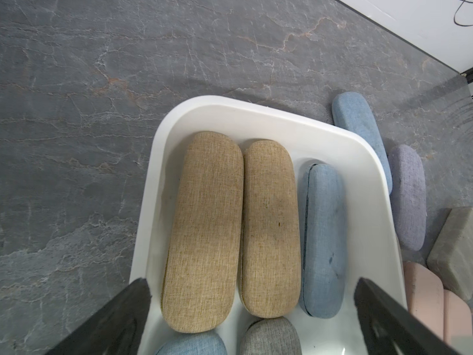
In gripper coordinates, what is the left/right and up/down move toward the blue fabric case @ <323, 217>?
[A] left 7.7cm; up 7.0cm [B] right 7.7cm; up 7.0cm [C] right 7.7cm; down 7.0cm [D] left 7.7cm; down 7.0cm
[C] right 7.7cm; down 7.0cm
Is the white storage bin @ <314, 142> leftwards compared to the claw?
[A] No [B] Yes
[A] No
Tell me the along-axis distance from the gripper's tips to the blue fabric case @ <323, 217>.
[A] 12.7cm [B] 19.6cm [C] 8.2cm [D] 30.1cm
[A] 12.7cm
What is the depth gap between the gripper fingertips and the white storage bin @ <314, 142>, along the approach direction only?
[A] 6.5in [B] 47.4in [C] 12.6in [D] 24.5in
[A] 6.5in
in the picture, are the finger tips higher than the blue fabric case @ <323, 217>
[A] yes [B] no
[B] no
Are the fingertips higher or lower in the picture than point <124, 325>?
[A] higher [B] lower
[A] higher
